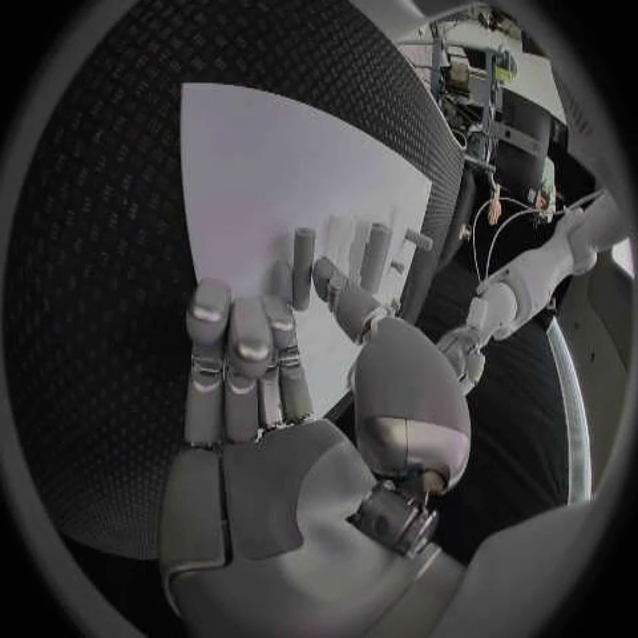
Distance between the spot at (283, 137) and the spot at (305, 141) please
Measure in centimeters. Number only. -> 1.7
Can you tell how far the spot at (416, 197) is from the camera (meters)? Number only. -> 0.241
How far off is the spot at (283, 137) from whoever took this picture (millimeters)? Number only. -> 88
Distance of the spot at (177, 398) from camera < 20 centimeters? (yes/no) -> Yes
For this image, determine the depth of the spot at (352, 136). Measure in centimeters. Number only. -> 11.8
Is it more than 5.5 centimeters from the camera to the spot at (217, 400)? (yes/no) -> Yes
